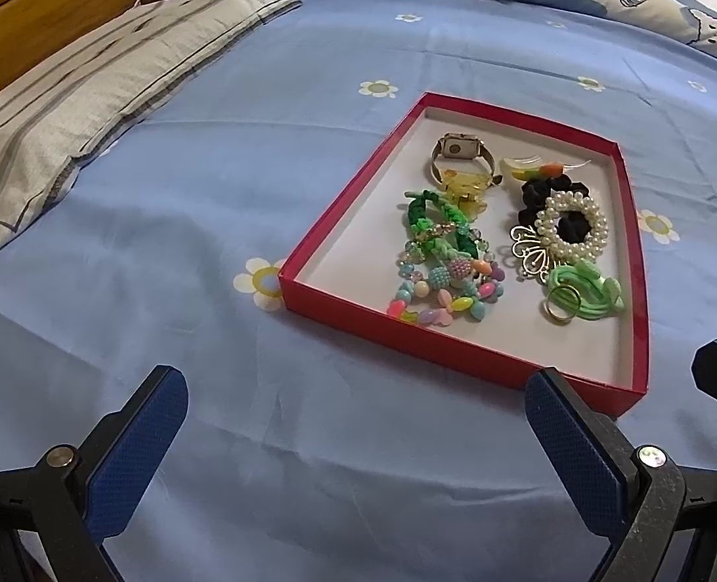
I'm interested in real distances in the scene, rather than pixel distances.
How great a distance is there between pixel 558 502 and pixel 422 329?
113mm

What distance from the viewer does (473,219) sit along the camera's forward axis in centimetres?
29.0

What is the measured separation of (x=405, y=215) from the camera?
0.294 metres

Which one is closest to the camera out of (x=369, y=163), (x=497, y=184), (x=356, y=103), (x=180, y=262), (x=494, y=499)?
(x=494, y=499)

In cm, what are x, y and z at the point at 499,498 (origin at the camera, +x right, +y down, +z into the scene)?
(6.6, 9.9, 16.4)

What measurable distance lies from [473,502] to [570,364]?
102 millimetres

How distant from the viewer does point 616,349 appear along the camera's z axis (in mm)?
213

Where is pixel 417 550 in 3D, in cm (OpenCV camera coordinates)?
(2.6, 11.8, 15.5)

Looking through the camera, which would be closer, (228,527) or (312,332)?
(228,527)

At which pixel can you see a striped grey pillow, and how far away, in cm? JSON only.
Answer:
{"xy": [65, 119], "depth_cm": 34.1}

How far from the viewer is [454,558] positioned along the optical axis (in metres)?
0.151

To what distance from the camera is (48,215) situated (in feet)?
1.003

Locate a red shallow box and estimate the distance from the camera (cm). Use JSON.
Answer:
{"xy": [345, 201], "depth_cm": 27.3}

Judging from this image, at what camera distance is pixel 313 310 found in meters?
0.225

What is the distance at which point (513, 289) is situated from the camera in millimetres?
248

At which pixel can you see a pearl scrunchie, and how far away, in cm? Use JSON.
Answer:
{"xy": [570, 221], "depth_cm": 26.4}

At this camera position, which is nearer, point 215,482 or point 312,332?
point 215,482

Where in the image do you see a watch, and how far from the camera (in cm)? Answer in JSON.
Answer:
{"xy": [457, 148], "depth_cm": 33.8}

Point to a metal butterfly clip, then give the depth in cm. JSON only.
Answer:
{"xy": [530, 249], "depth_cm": 25.8}

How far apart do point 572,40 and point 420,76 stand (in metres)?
0.400

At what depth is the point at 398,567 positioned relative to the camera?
15.1 cm

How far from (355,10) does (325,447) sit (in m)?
0.769

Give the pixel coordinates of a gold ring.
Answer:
(559,308)
